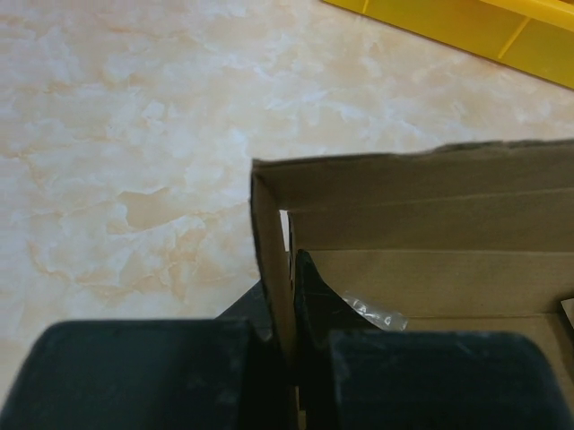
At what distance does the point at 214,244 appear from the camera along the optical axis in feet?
0.70

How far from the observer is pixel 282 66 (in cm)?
28.4

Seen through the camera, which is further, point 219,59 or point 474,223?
point 219,59

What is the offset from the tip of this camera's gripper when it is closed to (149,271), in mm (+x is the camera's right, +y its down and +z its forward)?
(-84, 14, 54)

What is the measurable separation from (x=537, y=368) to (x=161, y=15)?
1.147ft

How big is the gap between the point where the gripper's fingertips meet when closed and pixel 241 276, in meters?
0.07

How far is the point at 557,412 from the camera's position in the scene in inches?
1.14

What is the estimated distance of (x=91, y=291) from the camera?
0.20 meters

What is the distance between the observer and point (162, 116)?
0.25 meters

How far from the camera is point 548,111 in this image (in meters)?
0.29

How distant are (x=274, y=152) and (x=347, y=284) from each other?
0.11 m

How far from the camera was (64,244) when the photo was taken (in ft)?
0.67

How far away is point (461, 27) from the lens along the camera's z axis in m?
0.29

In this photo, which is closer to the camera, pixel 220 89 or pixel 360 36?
pixel 220 89

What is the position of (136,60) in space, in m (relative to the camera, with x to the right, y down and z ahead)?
(-0.121, -0.121, 0.271)

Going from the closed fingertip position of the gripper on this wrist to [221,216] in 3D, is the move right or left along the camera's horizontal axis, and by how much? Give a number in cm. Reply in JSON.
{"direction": "left", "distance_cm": 4.6}

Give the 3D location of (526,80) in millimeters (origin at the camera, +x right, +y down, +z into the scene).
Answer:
(209, -121, 308)

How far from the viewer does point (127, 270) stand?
7.94 inches

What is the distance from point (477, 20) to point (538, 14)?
0.04 m

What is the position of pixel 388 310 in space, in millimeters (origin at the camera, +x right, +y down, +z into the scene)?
(56, 54, 200)

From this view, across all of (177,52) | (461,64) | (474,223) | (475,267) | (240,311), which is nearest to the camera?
(240,311)

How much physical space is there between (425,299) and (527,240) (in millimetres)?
60

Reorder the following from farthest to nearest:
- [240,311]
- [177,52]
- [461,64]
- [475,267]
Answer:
[461,64]
[177,52]
[475,267]
[240,311]

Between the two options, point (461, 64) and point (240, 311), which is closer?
point (240, 311)

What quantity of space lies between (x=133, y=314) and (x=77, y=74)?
18.9 centimetres

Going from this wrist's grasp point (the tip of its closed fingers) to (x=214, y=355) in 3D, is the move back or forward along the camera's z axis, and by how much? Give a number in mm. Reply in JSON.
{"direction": "back", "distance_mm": 117}

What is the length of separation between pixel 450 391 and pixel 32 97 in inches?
12.25
